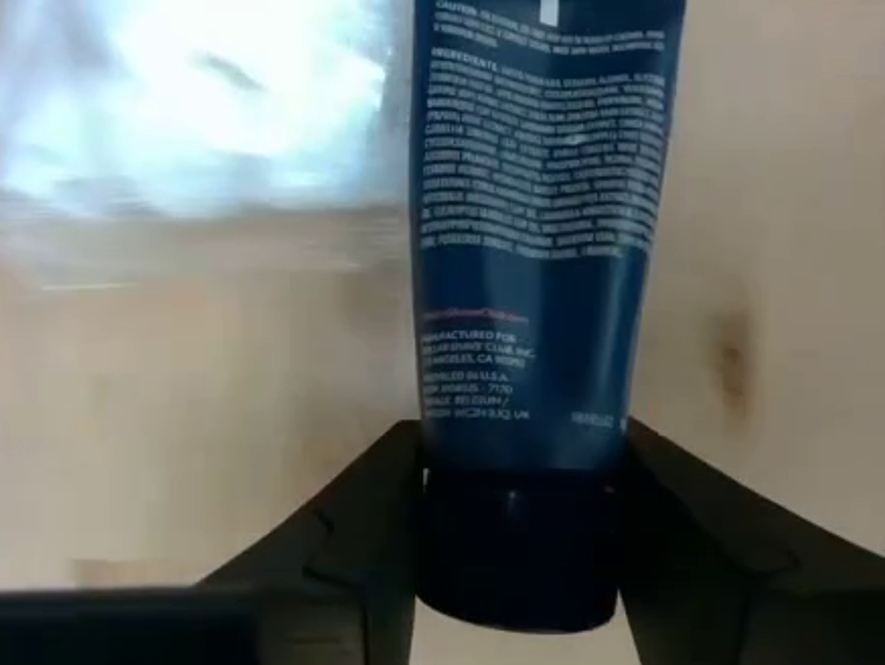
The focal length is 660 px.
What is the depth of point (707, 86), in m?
0.12
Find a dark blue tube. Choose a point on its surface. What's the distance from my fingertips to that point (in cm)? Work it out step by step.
Where the fingertips would meet: at (524, 455), depth ≈ 10.9 cm
Dark blue tube: at (525, 205), depth ≈ 8.8 cm
Forward = object depth - fingertip depth = 8.8 - 10.9 = -2.1 cm
Right of the fingertips ≈ -0.2 cm
Down from the fingertips ≈ -3.7 cm
Distance = sqrt(forward^2 + right^2 + down^2) = sqrt((-2.1)^2 + (-0.2)^2 + (-3.7)^2) = 4.3 cm
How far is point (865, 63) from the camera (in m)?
0.12
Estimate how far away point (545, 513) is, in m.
0.08
